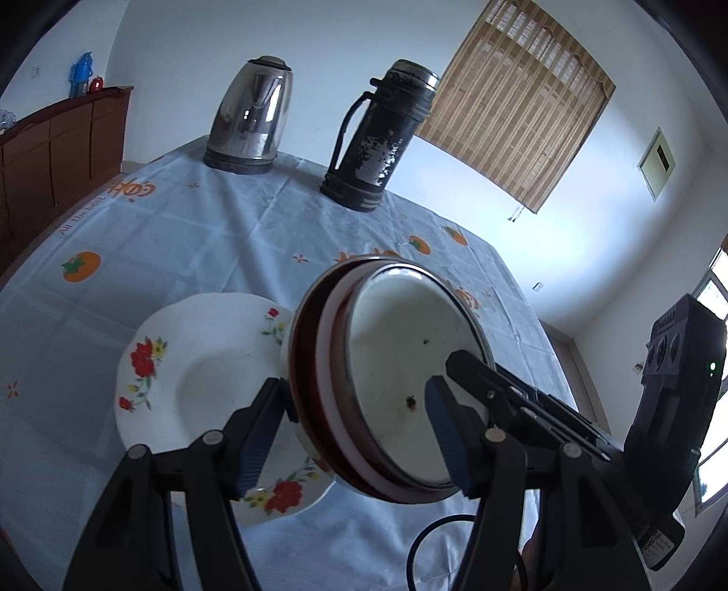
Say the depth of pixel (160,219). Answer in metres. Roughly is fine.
Approx. 0.30 m.
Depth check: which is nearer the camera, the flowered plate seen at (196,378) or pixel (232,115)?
The flowered plate seen at (196,378).
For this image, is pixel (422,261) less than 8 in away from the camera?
Nope.
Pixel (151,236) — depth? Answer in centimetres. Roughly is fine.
Approx. 27 cm.
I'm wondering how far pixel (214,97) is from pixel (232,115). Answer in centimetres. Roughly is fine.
Approx. 153 cm.
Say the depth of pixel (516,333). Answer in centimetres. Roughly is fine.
Approx. 50 cm.
